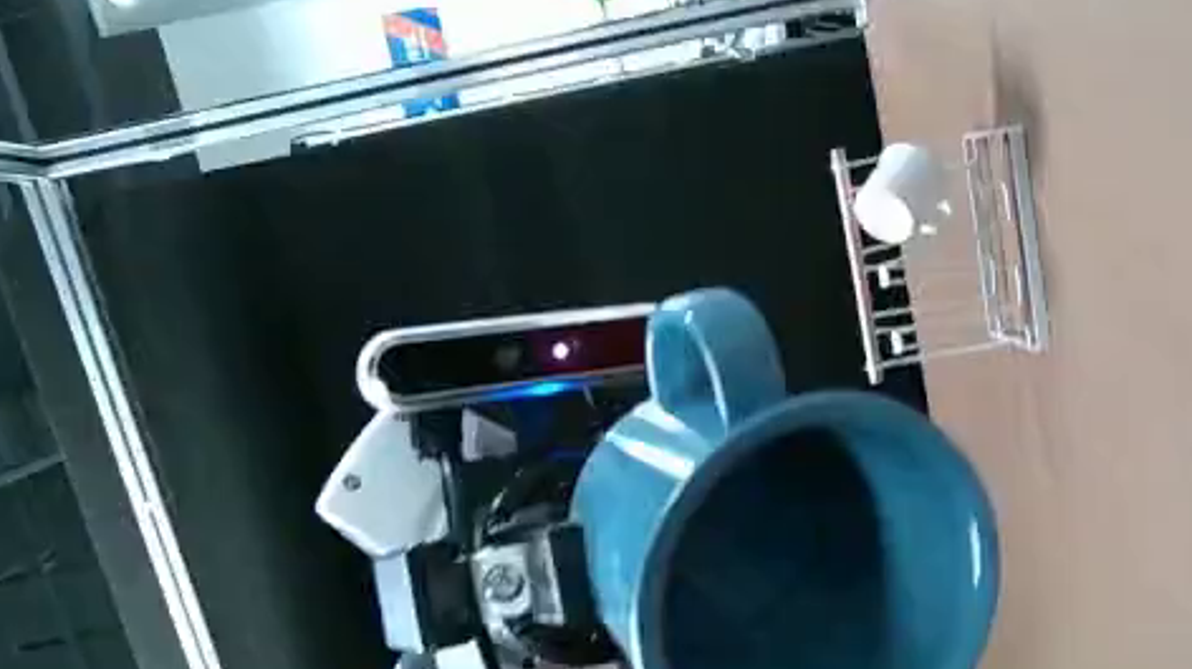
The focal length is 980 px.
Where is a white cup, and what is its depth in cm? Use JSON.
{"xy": [902, 200], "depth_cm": 95.0}
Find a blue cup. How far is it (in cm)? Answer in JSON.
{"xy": [794, 549], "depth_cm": 22.7}
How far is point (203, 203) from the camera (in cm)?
139.5
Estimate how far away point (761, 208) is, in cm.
146.3
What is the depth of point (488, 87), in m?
1.44
